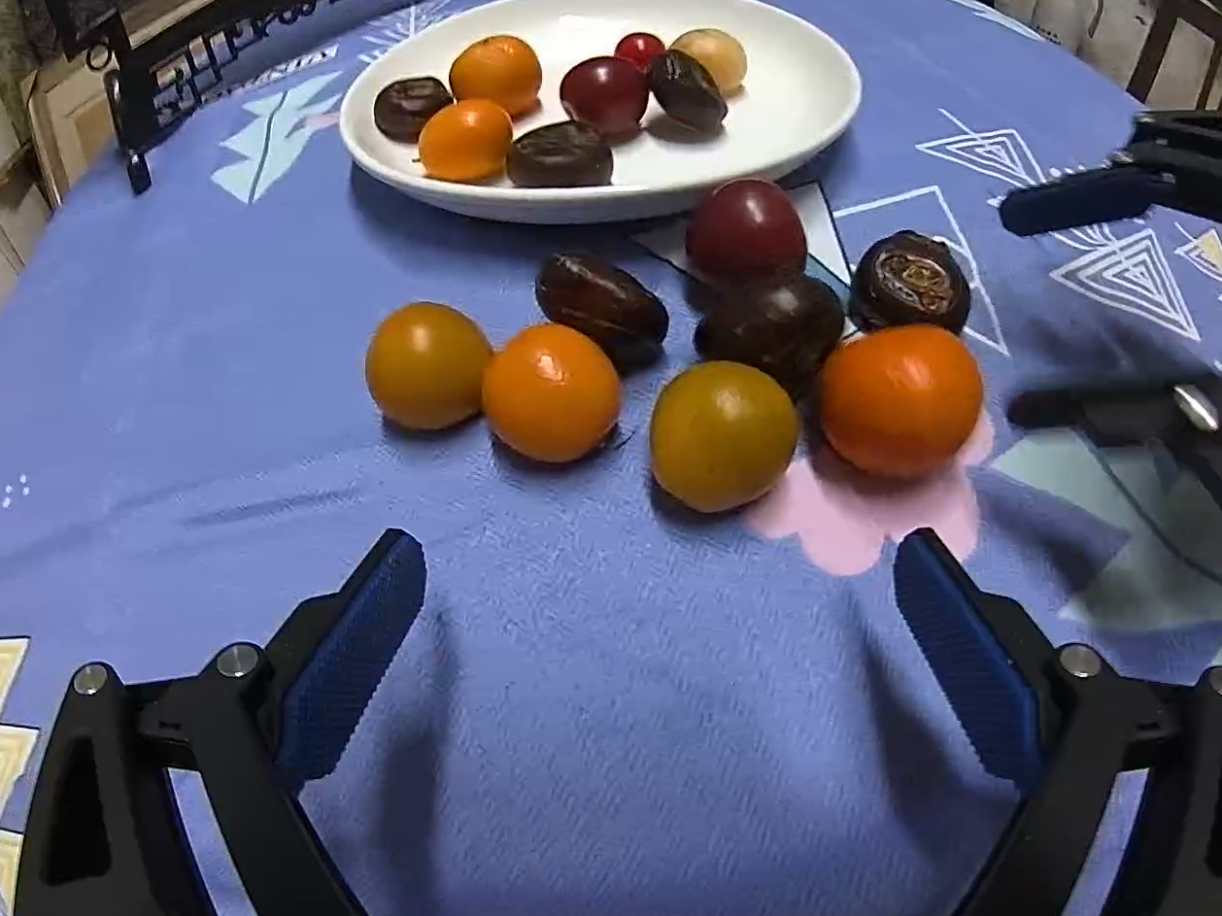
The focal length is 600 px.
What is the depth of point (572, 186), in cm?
21.0
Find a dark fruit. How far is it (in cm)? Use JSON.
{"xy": [744, 231], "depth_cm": 17.4}
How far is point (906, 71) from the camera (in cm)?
33.0
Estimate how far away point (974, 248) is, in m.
0.221
